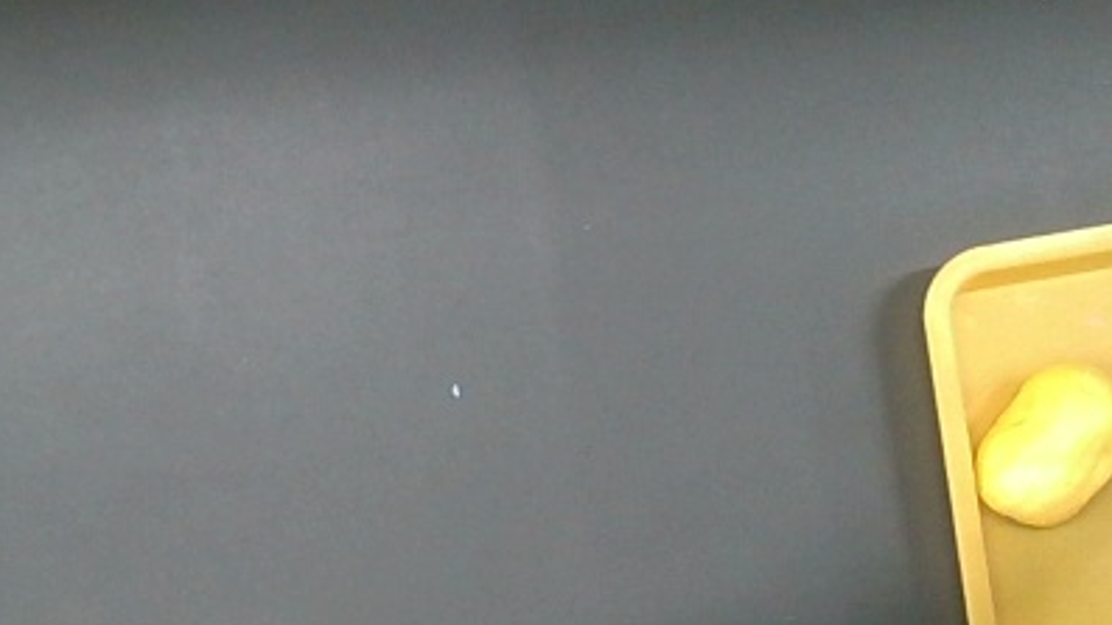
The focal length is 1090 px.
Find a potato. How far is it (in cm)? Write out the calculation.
Position in the image: (1057, 444)
Edge pixels: (1003, 515), (1108, 376)
Size in pixels = √((1108 - 1003)² + (515 - 376)²) = 174 px
Physical size ≈ 9.1 cm
Depth = focal length × physical size / size in pixels = 1090 × 9.1 / 174 = 57.0 cm
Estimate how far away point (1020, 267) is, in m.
0.600
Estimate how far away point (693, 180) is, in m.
0.627
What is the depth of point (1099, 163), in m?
0.616
